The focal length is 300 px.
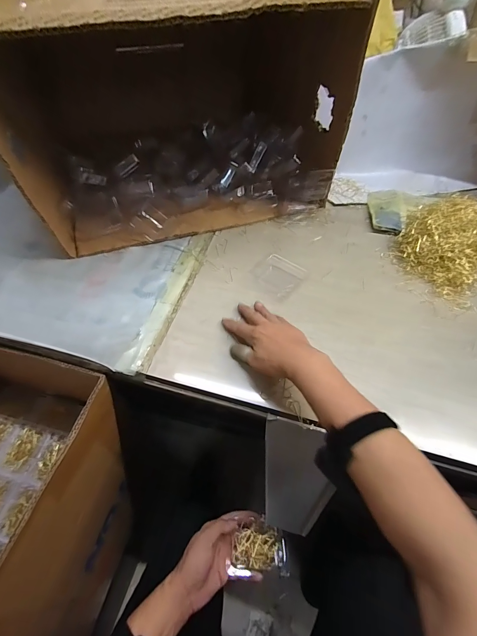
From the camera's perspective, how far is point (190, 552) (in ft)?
1.32

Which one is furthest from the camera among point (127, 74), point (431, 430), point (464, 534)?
point (127, 74)

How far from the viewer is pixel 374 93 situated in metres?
0.65

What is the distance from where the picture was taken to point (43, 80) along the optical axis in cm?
57.3

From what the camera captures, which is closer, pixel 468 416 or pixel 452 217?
pixel 468 416

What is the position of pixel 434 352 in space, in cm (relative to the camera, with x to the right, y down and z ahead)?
(29.2, 5.2, 45.1)

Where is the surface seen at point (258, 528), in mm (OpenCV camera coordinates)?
(31, 320, 460)

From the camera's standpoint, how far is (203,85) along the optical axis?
2.538ft

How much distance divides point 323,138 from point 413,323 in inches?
15.40

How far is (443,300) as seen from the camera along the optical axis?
0.51 meters

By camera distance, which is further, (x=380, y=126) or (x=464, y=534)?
(x=380, y=126)

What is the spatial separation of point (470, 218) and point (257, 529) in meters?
0.62

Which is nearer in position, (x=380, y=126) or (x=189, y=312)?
(x=189, y=312)

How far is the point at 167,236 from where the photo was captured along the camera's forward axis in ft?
1.96

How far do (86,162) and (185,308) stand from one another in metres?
0.42

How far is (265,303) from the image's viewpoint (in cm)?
50.9

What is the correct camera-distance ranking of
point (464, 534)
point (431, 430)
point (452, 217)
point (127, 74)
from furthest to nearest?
point (127, 74) > point (452, 217) > point (431, 430) > point (464, 534)

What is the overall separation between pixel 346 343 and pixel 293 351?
0.15 m

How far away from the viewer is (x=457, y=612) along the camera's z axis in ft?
0.66

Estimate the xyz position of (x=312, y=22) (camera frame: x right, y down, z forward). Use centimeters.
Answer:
(13.1, -52.3, 53.6)

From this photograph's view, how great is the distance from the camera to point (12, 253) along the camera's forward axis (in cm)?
56.9

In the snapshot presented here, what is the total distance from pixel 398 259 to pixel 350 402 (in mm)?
374

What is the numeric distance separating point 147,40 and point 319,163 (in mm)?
482
